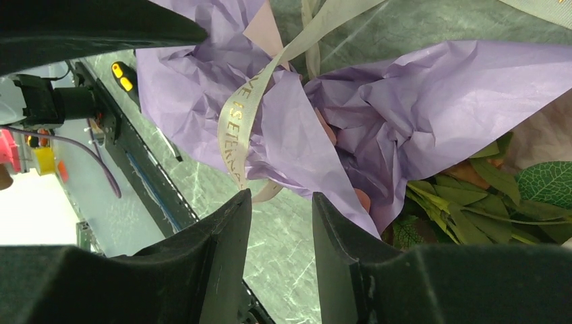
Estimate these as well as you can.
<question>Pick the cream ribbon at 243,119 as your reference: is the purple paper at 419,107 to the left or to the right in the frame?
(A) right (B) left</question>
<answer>(A) right</answer>
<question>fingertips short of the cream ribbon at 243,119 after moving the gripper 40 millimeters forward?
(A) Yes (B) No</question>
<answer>(A) Yes</answer>
